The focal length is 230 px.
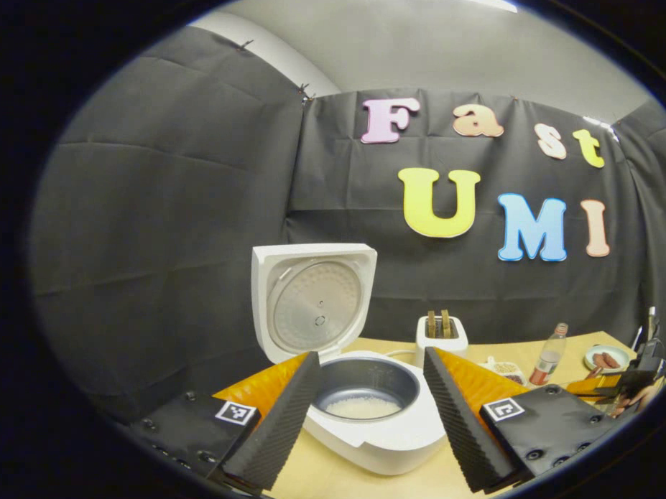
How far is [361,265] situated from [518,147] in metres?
1.012

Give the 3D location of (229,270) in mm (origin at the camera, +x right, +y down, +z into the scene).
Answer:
(-387, 84, 787)

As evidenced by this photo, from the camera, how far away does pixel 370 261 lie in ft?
1.446

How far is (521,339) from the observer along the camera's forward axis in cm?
66.8

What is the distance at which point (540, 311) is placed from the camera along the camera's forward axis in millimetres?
642

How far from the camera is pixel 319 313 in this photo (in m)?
0.405

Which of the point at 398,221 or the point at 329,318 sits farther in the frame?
the point at 398,221

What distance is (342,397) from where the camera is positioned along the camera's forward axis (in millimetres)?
423

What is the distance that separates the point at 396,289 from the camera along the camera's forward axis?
901 mm

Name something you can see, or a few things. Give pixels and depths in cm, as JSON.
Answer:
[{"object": "rice cooker", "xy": [370, 415], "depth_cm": 35.2}]

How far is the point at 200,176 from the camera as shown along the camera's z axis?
0.662 metres

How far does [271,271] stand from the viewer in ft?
1.065

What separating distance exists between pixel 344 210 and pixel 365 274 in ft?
1.941

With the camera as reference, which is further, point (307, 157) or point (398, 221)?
point (307, 157)

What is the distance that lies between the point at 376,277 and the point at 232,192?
27.41 inches

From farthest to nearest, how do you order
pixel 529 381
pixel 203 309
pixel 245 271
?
pixel 245 271 > pixel 203 309 > pixel 529 381

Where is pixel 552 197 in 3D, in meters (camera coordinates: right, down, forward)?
(0.952, -0.276, 0.636)

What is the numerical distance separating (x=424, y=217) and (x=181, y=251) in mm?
902
